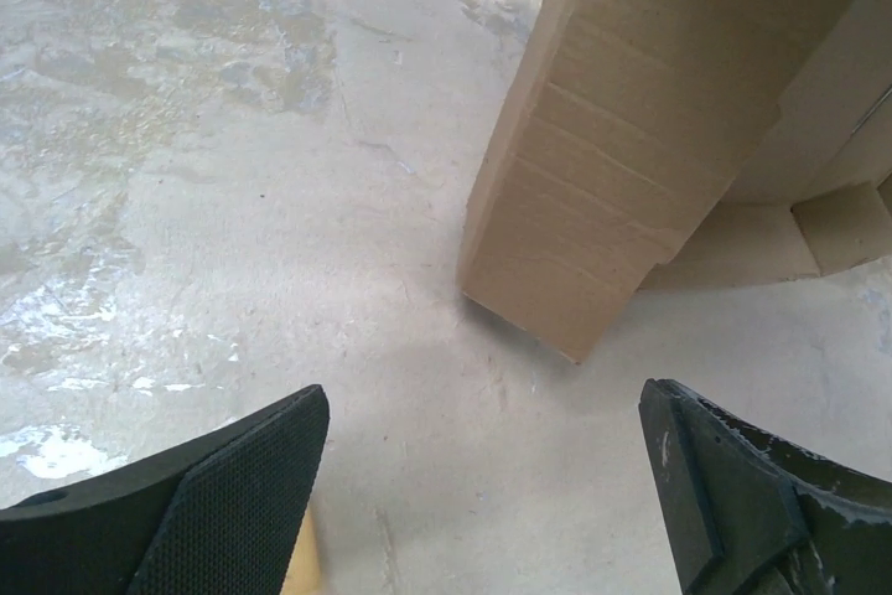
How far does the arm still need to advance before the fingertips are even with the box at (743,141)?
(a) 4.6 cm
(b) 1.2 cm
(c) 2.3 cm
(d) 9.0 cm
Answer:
(a) 4.6 cm
